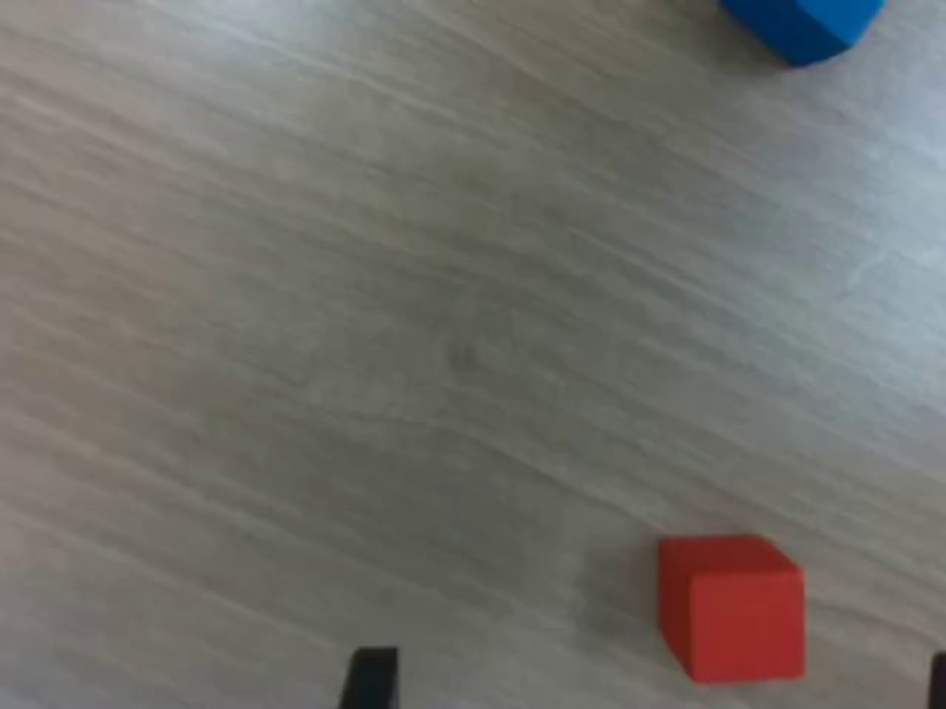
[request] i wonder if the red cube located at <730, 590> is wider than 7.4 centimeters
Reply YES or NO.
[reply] NO
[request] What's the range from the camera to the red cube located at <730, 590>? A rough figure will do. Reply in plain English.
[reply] The distance between the camera and the red cube located at <730, 590> comes out to 20 centimeters.
